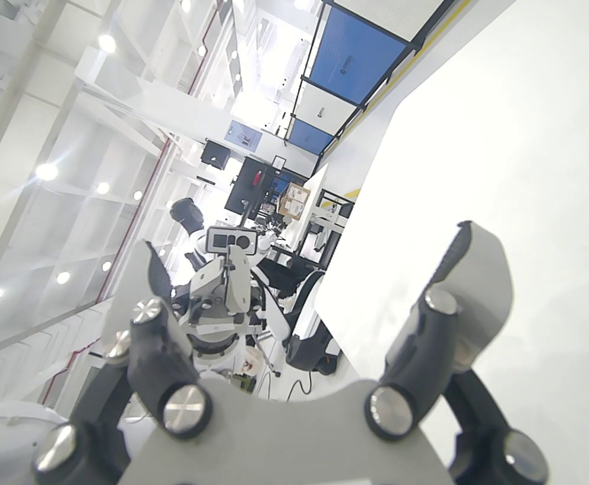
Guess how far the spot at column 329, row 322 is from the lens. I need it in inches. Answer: The spot at column 329, row 322 sits about 22.6 in away.
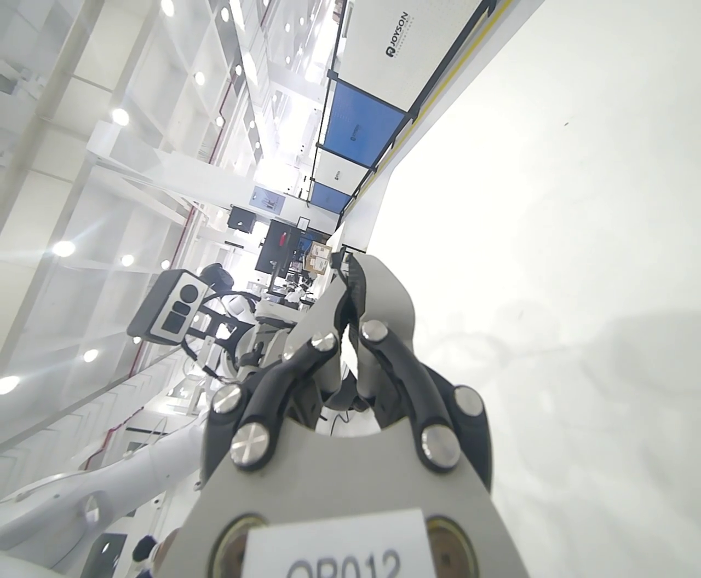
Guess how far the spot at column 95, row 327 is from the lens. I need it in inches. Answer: The spot at column 95, row 327 sits about 206.2 in away.
